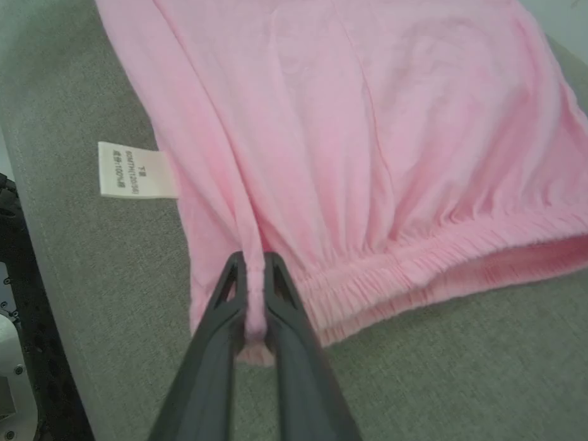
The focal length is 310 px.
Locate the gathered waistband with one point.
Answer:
(255, 300)

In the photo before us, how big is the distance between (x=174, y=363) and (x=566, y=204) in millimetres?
213

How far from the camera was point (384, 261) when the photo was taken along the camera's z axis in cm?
14.3

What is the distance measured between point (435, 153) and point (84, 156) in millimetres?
215

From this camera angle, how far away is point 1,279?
333mm

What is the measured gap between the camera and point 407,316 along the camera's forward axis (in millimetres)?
165

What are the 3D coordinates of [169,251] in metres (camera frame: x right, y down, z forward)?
(-0.071, 0.018, 0.169)

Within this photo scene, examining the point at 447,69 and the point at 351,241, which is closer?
the point at 351,241

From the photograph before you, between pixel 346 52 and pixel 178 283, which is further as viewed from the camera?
pixel 346 52

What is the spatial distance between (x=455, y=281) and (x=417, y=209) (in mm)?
43

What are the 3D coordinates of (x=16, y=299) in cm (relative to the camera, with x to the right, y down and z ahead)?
(-33.5, 9.7, 33.0)

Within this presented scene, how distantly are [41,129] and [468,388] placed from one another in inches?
12.29

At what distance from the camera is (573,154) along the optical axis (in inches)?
6.91

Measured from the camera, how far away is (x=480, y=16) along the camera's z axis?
0.196m

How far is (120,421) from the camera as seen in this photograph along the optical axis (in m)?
0.143

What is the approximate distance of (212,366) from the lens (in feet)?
0.200

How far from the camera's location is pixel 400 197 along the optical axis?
0.156m
